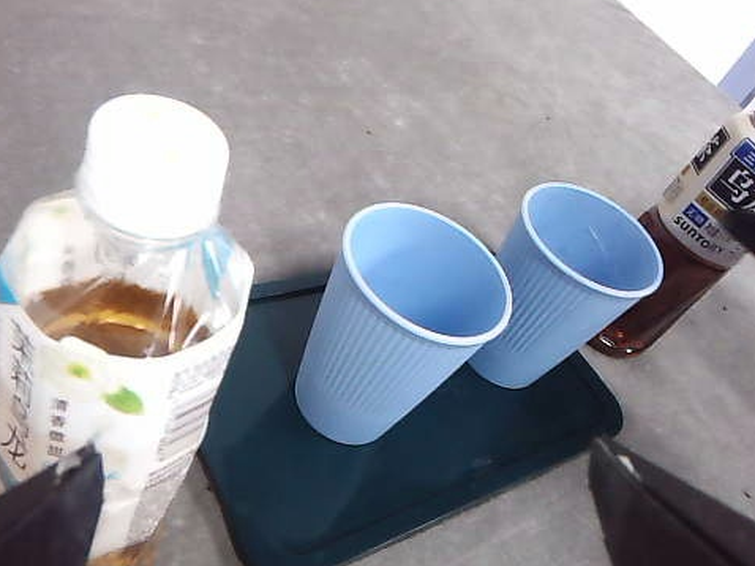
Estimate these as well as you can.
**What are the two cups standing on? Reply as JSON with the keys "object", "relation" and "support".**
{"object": "two blue cups", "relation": "on", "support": "dark tray"}

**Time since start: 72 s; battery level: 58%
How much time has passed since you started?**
72 seconds have passed since the start.

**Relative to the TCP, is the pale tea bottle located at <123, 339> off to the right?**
Nope.

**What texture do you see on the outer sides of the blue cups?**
The cups have fine raised ridges running up and down their sides.

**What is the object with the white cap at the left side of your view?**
A plastic drink bottle

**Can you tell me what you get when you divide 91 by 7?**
Dividing 91 by 7 gives 13.

